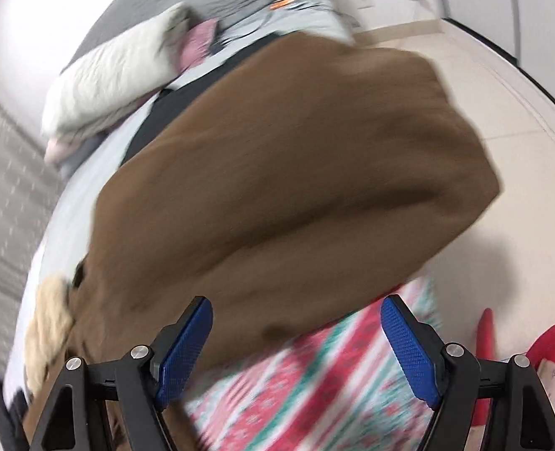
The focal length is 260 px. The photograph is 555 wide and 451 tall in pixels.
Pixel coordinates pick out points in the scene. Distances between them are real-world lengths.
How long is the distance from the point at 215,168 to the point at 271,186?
3.8cm

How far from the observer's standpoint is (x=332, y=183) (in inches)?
5.82

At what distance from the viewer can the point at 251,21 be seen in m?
0.88

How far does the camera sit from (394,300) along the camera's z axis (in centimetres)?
10.1

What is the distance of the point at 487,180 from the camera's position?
5.72 inches

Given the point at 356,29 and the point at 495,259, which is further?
the point at 356,29

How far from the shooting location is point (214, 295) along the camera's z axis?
16.0 cm

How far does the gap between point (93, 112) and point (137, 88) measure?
0.923 feet

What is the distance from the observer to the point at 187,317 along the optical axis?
0.09 meters

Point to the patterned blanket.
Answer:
(318,396)

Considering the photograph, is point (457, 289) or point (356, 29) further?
point (356, 29)

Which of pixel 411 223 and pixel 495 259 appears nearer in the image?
pixel 411 223

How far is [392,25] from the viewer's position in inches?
38.87

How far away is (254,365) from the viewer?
0.15 m

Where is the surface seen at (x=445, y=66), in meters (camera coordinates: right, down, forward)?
(0.736, -0.724, 0.798)

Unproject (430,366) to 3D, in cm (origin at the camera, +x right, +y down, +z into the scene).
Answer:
(4.6, 4.4, 6.0)

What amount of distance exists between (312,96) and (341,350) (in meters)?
0.15

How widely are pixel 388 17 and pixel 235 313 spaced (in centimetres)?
157.6
